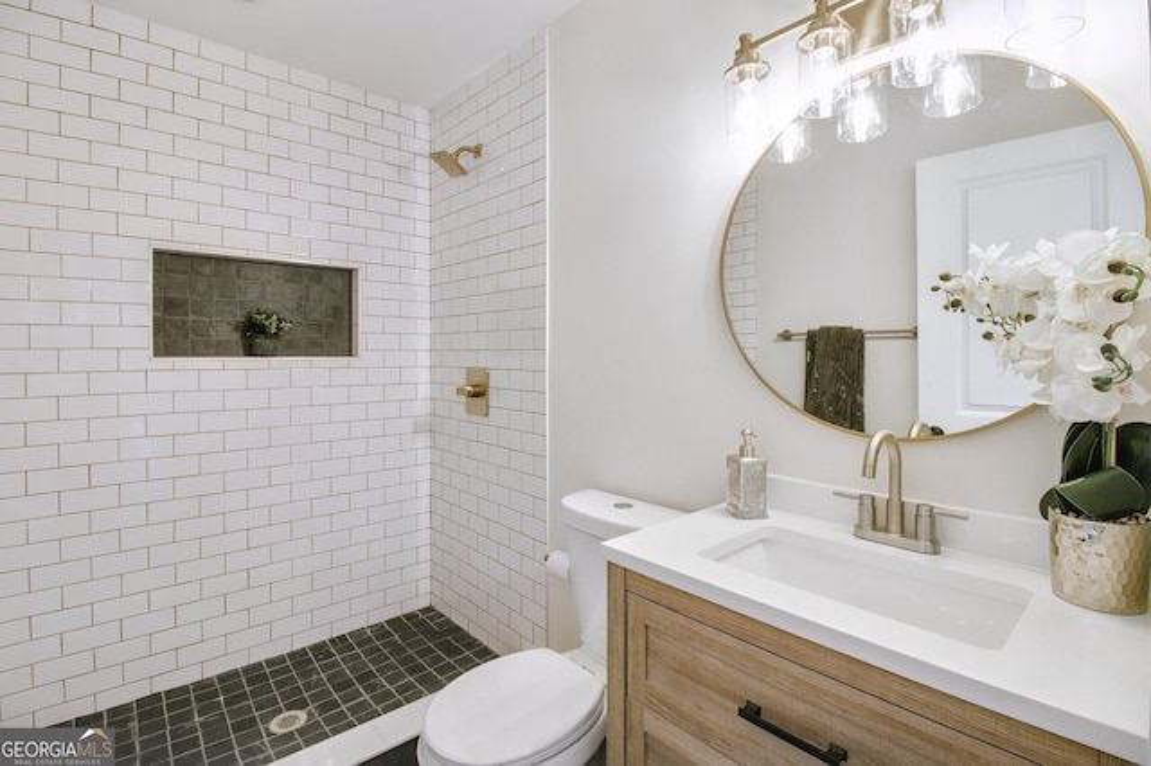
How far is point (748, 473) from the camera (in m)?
1.320
